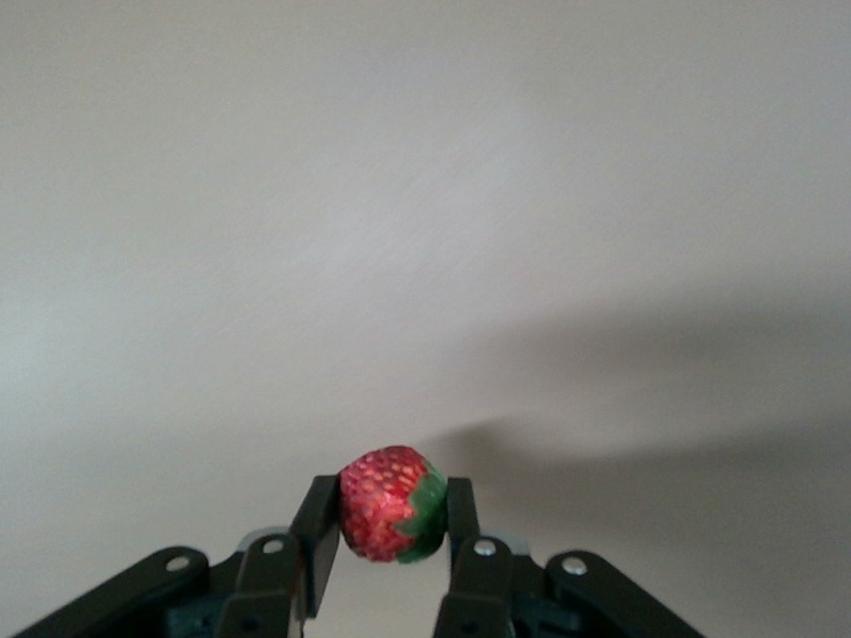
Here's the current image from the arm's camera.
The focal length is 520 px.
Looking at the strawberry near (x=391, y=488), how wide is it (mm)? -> 29 millimetres
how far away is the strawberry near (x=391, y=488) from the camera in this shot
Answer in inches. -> 5.6 inches
